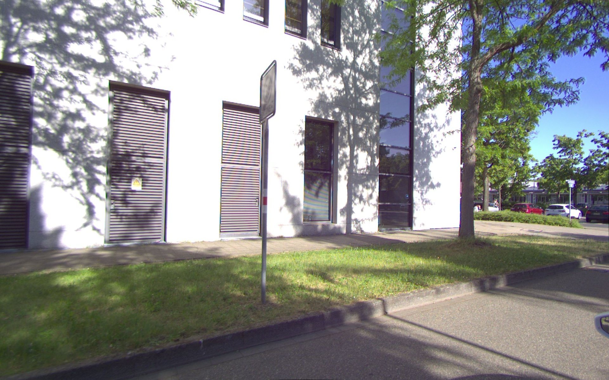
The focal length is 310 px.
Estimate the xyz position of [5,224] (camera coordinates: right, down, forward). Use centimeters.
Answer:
(-712, 75, 737)

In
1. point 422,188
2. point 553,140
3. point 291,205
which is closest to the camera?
point 291,205

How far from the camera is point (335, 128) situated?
12160 mm

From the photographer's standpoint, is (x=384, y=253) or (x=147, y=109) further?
(x=147, y=109)

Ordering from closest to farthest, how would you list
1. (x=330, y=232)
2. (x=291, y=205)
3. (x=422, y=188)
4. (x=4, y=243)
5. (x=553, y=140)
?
1. (x=4, y=243)
2. (x=291, y=205)
3. (x=330, y=232)
4. (x=422, y=188)
5. (x=553, y=140)

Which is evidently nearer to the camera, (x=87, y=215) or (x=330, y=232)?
(x=87, y=215)

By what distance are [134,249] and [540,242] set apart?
38.8 ft

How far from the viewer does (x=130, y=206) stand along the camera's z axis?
864 centimetres

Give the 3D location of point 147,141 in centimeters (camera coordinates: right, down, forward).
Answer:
(-457, -140, 893)

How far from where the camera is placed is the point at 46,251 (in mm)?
7413

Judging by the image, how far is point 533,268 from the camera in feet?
21.3

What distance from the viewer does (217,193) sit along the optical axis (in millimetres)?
9699

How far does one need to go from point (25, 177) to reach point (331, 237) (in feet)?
28.1

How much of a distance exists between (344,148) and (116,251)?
823cm

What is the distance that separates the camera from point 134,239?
8.77 metres

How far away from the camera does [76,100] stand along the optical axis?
25.8 ft

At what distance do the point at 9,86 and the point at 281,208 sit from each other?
7.65 metres

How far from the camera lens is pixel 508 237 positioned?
438 inches

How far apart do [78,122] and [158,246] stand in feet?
11.8

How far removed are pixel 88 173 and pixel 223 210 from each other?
3.70 m

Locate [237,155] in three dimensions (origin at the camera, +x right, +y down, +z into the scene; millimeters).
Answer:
(-2281, -1156, 10271)

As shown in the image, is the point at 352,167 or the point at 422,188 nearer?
the point at 352,167

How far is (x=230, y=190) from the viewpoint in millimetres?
10162
